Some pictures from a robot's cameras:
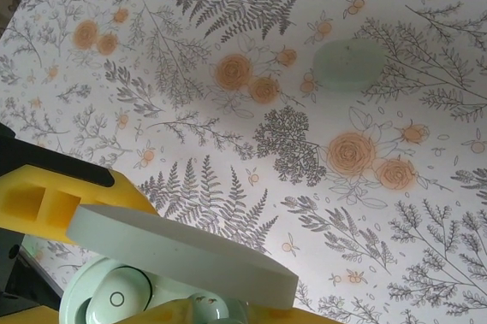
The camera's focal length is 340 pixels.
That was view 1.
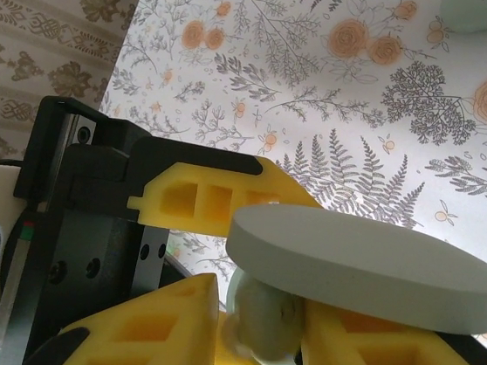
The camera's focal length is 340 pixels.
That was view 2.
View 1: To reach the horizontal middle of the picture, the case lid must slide right.
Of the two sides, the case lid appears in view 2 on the right.
